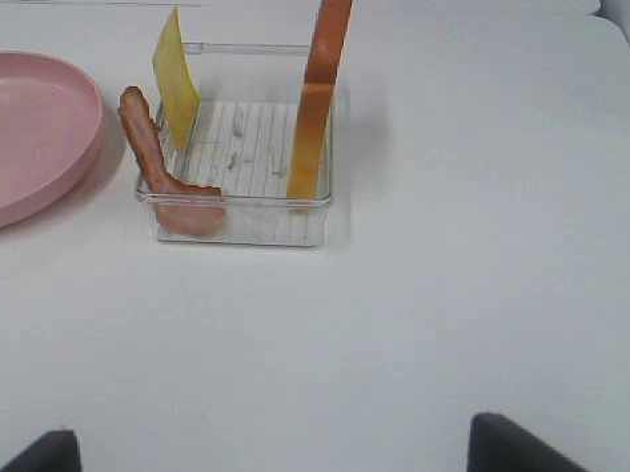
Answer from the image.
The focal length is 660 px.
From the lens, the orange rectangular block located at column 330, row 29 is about 41.4 cm away.
